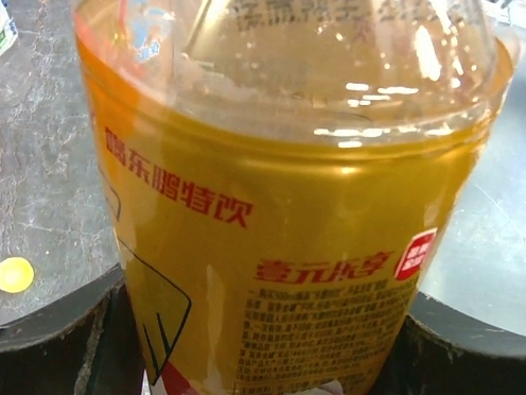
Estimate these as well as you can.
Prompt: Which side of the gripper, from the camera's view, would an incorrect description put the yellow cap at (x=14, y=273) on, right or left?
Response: right

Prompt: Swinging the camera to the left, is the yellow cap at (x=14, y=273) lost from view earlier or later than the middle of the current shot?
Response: later

